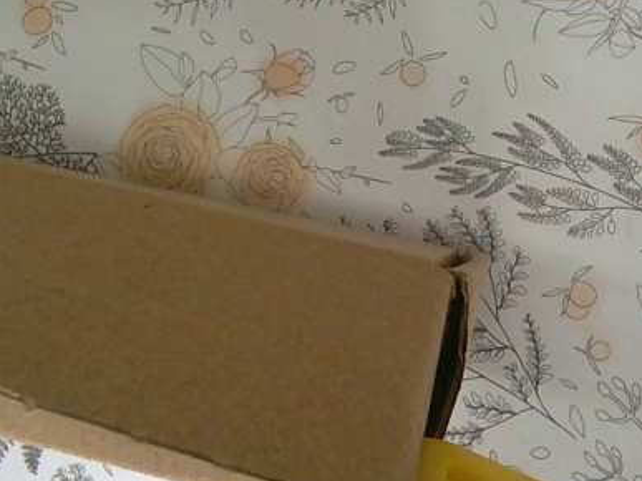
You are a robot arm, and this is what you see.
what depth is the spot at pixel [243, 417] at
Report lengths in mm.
86 mm
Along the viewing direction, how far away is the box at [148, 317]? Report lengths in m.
0.102 m
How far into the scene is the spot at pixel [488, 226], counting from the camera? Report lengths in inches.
8.9 in
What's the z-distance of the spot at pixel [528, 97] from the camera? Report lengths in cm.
22.2 cm
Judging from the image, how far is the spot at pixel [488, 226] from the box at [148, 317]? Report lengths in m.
0.151 m
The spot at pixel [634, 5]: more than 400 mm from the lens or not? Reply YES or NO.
NO
